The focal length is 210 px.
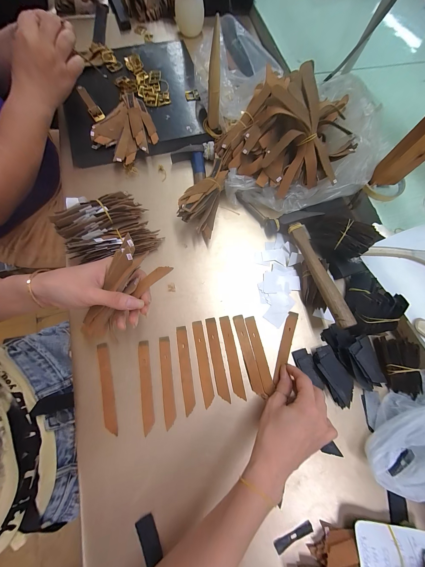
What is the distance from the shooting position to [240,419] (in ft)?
1.005

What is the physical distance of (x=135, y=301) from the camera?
0.796 ft

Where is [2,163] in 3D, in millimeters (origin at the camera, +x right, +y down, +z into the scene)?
(-336, -192, 329)

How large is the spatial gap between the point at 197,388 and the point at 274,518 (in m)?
0.189

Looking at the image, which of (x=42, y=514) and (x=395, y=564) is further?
(x=42, y=514)

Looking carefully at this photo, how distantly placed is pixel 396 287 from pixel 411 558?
338mm

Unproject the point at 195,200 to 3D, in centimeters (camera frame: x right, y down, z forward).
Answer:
(-2.8, -13.7, 33.6)

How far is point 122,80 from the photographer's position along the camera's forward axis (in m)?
0.440

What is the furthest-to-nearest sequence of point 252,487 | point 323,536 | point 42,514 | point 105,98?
point 105,98
point 42,514
point 323,536
point 252,487

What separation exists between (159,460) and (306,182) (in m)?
0.500

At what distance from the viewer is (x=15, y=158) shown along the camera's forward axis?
336 millimetres

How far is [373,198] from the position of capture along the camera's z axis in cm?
38.1

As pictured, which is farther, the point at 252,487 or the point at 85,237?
the point at 85,237

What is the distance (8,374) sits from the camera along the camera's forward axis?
1.021 feet

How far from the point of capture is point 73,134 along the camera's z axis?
41.3cm

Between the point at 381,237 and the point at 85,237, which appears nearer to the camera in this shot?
the point at 85,237

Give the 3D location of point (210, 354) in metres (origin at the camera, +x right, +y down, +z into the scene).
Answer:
(-0.003, 0.112, 0.325)

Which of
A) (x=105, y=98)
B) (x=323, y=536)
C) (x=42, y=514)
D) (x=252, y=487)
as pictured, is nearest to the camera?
(x=252, y=487)

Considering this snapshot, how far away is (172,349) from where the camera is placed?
0.325 metres

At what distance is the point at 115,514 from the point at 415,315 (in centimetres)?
50.9

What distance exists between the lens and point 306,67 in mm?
302

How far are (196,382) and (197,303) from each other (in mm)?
123

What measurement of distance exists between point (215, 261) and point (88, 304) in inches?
8.34
